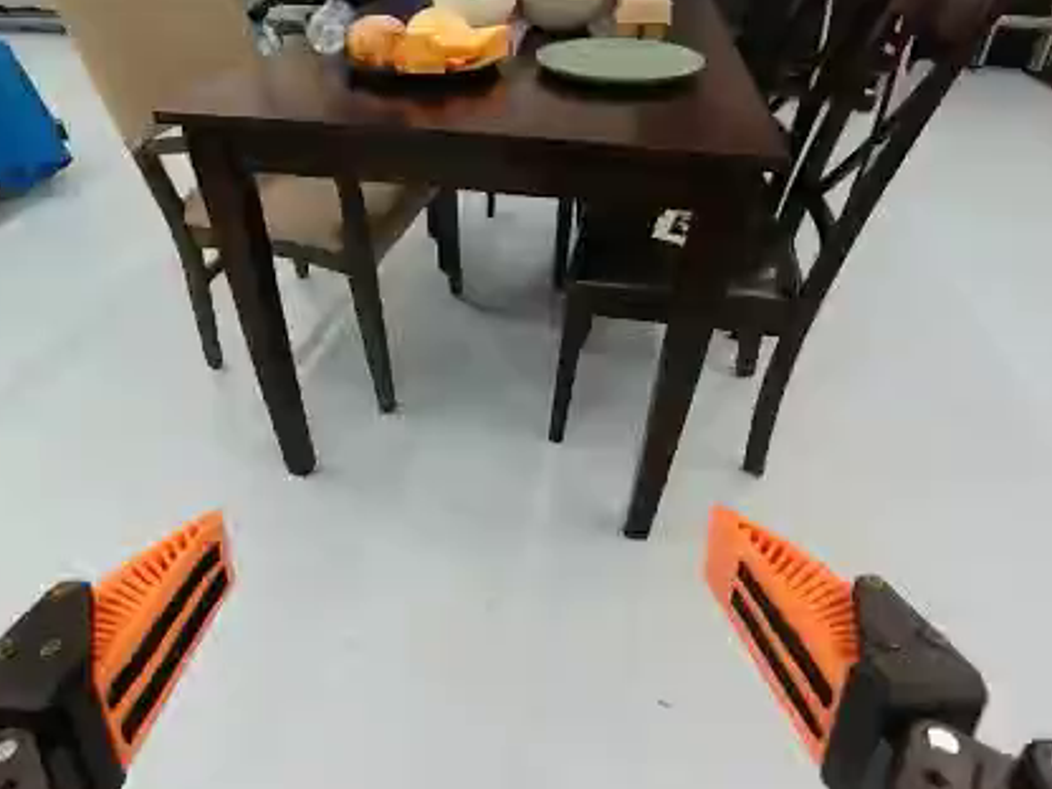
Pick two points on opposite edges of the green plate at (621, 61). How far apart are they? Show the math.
Physical span ≈ 24.8 cm
Endpoints: (539, 61), (704, 61)
Span in the image = 704 - 539 = 165 px
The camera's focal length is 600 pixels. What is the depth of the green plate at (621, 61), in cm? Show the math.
Depth = focal length * physical span / span in the image = 600 * 24.8 / 165 = 90.2 cm
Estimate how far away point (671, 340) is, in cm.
81.6
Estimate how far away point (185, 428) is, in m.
1.31
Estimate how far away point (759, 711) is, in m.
0.87
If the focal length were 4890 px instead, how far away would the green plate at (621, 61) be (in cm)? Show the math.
Depth = focal length * physical span / span in the image = 4890 * 24.8 / 165 = 735.0 cm
